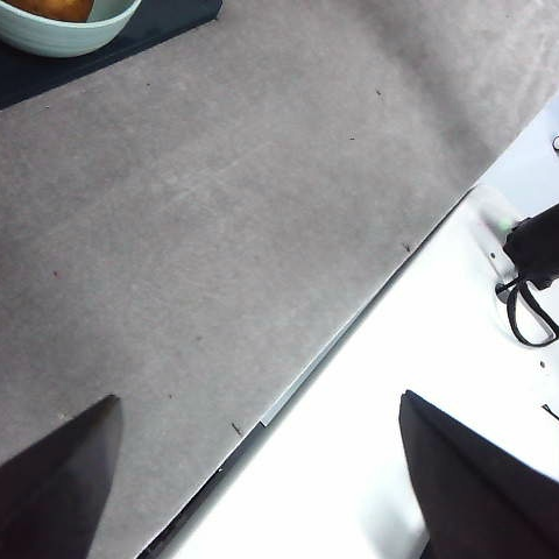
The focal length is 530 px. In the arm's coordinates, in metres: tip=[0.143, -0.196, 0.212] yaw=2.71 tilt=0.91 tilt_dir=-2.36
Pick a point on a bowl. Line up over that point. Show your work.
Bowl: at (40, 35)
Where the gripper would land: (117, 490)
Gap right in the picture ≈ -0.086 m
Gap up in the picture ≈ 0.248 m
Picture right, in the arm's axes = (cos(yaw), sin(yaw)) = (cos(2.71), sin(2.71)) = (-0.908, 0.418)
Picture up, in the arm's axes = (-sin(yaw), cos(yaw)) = (-0.418, -0.908)
Move = gap right × picture right + gap up × picture up = -0.086 × (-0.908, 0.418) + 0.248 × (-0.418, -0.908) = (-0.026, -0.261) m
New position = tip + move = (0.143, -0.196) + (-0.026, -0.261) = (0.117, -0.457) m
Distance to move = √((-0.026)² + (-0.261)²) = 0.262 m
Lined up already (within 0.02 m)? 0.262 ≥ 0.02, so no
